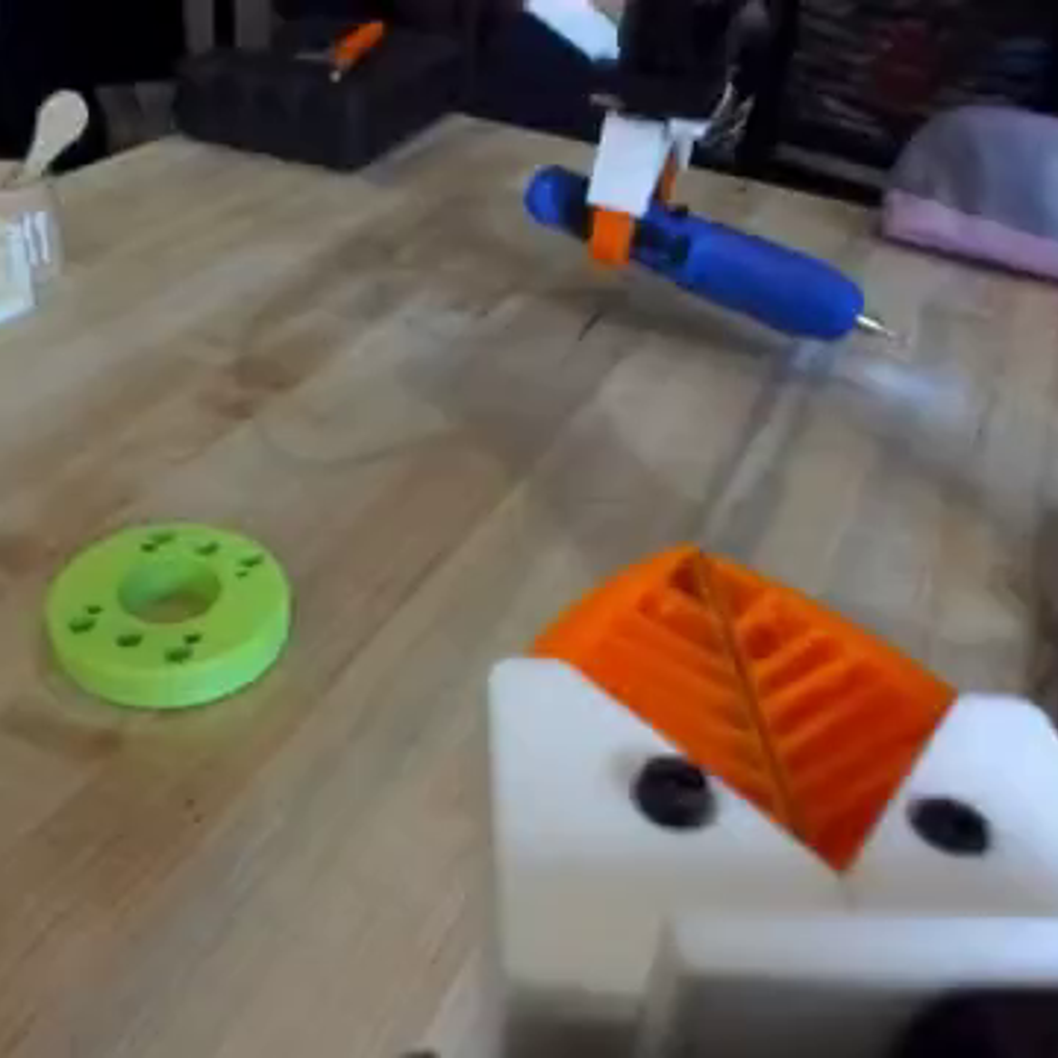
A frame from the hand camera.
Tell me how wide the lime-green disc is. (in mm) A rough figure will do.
89 millimetres

